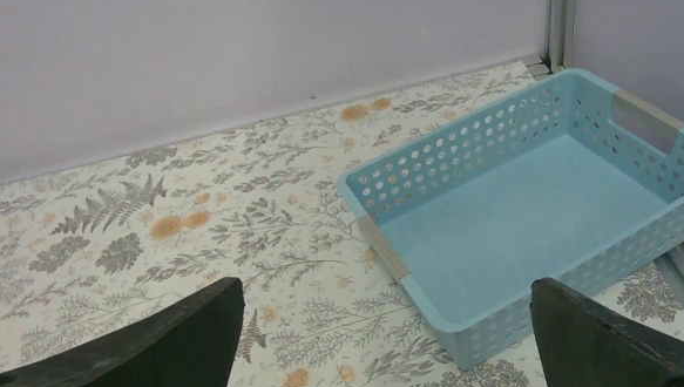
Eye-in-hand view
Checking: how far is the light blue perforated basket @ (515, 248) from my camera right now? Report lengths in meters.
0.483 m
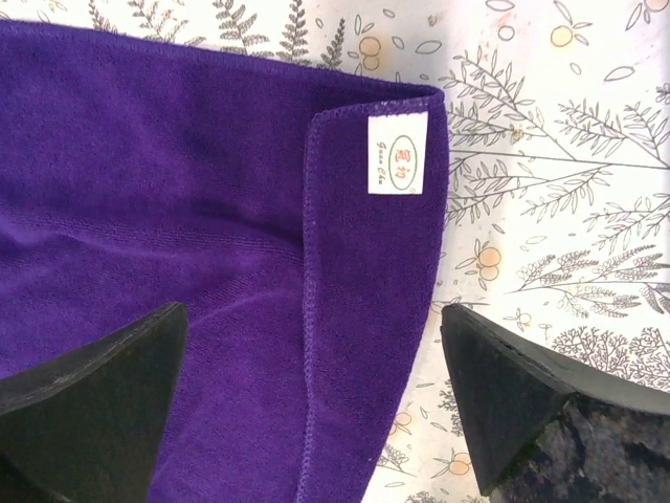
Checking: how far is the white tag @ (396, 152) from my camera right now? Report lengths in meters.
0.190 m
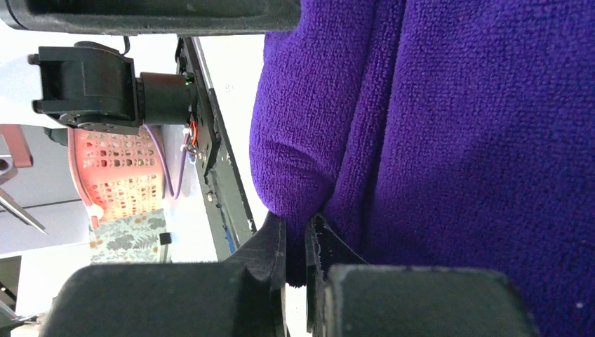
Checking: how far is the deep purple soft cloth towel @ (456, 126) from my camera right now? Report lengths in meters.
0.085 m
